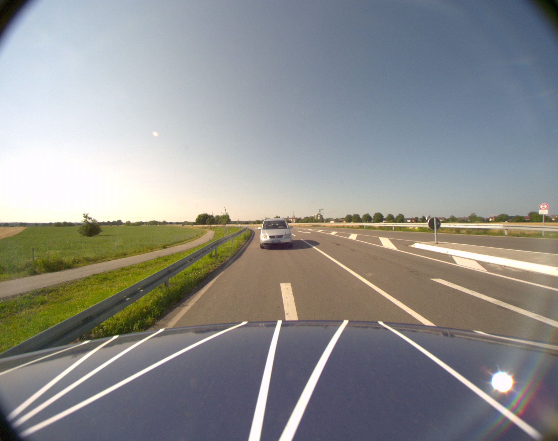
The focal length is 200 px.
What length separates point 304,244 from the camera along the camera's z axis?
41.6 ft

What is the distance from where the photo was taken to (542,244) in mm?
9558

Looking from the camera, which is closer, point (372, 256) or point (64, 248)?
point (372, 256)

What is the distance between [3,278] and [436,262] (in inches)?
729

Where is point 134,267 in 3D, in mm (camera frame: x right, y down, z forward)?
(-8371, 2571, 11235)

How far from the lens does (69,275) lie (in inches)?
383

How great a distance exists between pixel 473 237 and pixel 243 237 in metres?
16.0

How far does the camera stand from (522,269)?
527 centimetres

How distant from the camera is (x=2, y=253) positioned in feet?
60.5

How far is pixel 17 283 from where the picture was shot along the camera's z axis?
27.8 feet

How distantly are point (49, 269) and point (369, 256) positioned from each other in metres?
16.2

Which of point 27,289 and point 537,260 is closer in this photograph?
point 537,260

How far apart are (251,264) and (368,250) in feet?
19.0

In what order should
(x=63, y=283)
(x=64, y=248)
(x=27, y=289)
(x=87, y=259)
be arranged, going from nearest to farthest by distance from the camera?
(x=27, y=289), (x=63, y=283), (x=87, y=259), (x=64, y=248)

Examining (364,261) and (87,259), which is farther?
(87,259)

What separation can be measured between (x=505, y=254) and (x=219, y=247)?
1089 centimetres

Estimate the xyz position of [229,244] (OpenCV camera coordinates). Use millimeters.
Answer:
(-2946, 1298, 11429)

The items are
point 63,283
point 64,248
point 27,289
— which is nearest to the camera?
point 27,289

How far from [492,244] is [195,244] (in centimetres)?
2979

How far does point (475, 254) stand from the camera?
7.18 metres

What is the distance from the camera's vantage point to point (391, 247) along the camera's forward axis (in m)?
10.2

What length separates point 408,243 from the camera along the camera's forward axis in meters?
11.2

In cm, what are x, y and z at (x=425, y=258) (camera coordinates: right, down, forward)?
(552, 135, 746)
